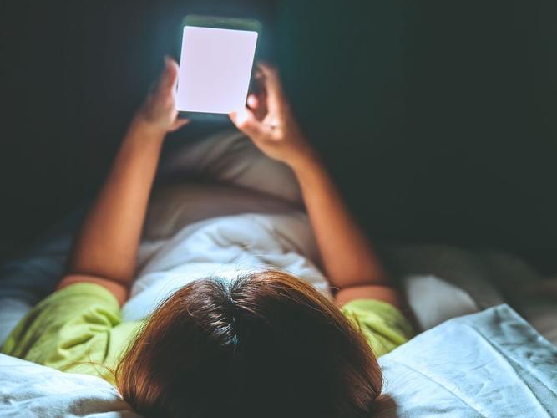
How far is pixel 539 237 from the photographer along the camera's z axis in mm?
1507

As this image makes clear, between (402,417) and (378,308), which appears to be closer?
(402,417)

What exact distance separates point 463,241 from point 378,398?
3.32 ft

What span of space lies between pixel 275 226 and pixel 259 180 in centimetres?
15

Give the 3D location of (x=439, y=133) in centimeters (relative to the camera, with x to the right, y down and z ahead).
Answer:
(35, -16, 153)

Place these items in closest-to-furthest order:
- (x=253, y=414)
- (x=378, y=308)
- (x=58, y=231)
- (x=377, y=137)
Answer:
(x=253, y=414)
(x=378, y=308)
(x=58, y=231)
(x=377, y=137)

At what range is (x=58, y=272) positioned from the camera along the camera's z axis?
46.9 inches

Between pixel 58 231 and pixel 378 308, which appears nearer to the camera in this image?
pixel 378 308

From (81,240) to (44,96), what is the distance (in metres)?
0.45

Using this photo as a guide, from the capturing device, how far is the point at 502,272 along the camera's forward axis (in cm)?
124

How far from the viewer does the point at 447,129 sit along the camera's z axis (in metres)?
1.53

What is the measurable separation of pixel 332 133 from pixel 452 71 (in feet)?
0.92

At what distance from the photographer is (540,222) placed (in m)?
1.50

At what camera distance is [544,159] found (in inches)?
57.5

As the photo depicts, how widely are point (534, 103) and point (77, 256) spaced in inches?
37.3

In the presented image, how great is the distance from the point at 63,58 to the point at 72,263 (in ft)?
1.63

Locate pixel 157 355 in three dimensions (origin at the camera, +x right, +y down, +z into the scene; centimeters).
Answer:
(-10, 12, 61)

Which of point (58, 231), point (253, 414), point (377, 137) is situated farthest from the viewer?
point (377, 137)

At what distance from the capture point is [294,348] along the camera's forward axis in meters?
0.56

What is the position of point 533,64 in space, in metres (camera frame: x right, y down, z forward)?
(0.52, -0.29, 1.43)

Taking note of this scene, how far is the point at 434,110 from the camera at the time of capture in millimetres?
1520

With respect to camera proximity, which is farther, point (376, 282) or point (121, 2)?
point (121, 2)

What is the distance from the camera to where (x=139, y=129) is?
1102 millimetres
